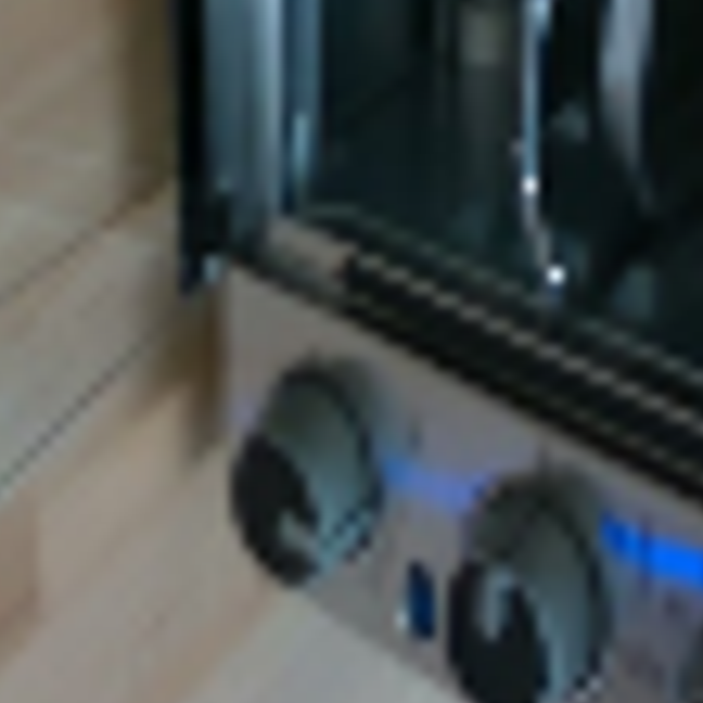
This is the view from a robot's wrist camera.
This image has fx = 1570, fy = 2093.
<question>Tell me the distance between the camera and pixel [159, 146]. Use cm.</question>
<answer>Roughly 41.9 cm.</answer>
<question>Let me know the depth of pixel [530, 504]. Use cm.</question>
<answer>Roughly 38.9 cm.</answer>
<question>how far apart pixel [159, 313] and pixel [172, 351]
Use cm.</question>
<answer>Roughly 1.3 cm.</answer>
